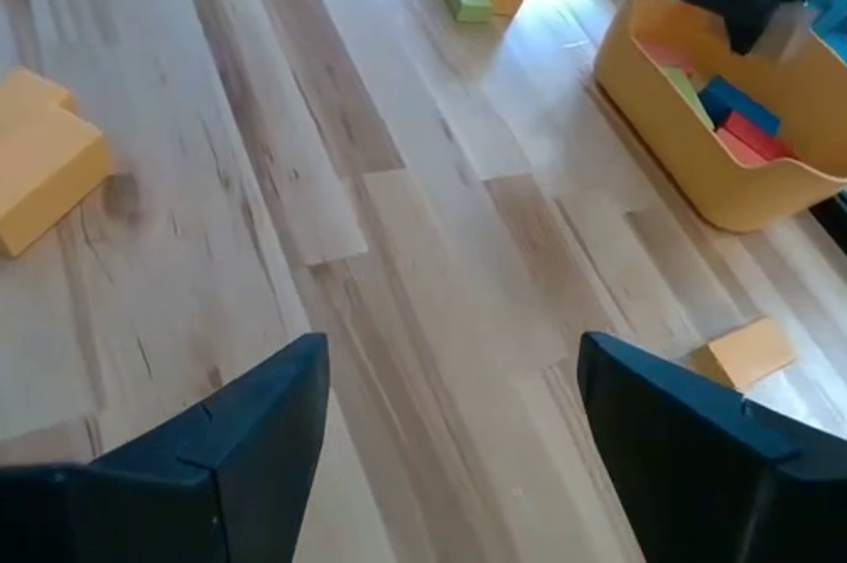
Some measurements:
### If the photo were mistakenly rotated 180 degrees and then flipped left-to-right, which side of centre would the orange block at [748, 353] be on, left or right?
Right

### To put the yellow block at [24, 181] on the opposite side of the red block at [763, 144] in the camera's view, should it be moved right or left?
Right

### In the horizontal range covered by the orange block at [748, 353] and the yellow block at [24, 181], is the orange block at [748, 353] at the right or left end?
Right

